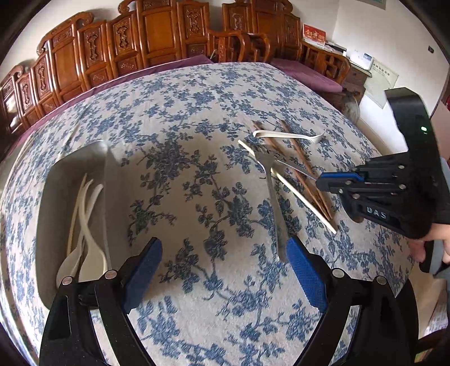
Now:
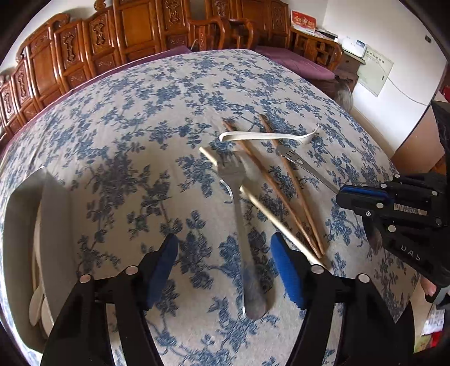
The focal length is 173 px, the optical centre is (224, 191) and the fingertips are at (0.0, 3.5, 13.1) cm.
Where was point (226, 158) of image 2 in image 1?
[259, 149]
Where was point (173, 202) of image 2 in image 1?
[221, 176]
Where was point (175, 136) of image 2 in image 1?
[217, 131]
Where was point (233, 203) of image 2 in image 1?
[266, 179]
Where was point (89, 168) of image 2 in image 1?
[139, 149]
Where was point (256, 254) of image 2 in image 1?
[284, 213]
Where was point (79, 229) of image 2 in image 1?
[132, 196]
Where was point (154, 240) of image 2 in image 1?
[207, 201]
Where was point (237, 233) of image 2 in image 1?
[270, 199]
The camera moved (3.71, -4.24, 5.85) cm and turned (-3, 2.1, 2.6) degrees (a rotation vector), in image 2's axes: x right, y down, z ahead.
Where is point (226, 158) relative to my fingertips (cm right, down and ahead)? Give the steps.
Same point in image 1: (259, 149)
Lens distortion: small
Without the rotation = (259, 149) rotated by (3, -2.1, -2.6) degrees = (251, 138)
Shift in x = 251 - 226 = 25 px
Pixels from centre = 251 - 224 = 27 px
Depth = (focal length · move right - pixels from centre · move ahead) / shift = (173 · 3.71 - 27 · 5.85) / 25 = (641.83 - 157.95) / 25 = 483.88 / 25 = 19.4 cm
Right of the camera = (x - centre x) · depth / focal length = (226 - 224) · 19.4 / 173 = 0.2 cm
Down from the camera = (y - centre y) · depth / focal length = (158 - 191) · 19.4 / 173 = -3.7 cm
From the fingertips = (right, down, depth) - fingertips = (0.2, -3.7, 19.4) - (0.0, 3.5, 13.1) = (0.2, -7.2, 6.3) cm
Would the fingertips close on that exact spot? no
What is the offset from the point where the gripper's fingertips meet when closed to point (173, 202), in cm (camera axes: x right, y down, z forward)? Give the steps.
Same point in image 1: (221, 176)
Lens distortion: small
Without the rotation = (221, 176) rotated by (3, -2.1, -2.6) degrees = (214, 167)
Shift in x = 214 - 173 = 41 px
Pixels from centre = 214 - 224 = -10 px
Depth = (focal length · move right - pixels from centre · move ahead) / shift = (173 · 3.71 - (-10) · 5.85) / 41 = (641.83 - (-58.5)) / 41 = 700.33 / 41 = 17.1 cm
Right of the camera ≈ -5.2 cm
Down from the camera ≈ 1.1 cm
From the fingertips = (right, down, depth) - fingertips = (-5.2, 1.1, 17.1) - (0.0, 3.5, 13.1) = (-5.2, -2.4, 4.0) cm
Would the fingertips close on that exact spot? no
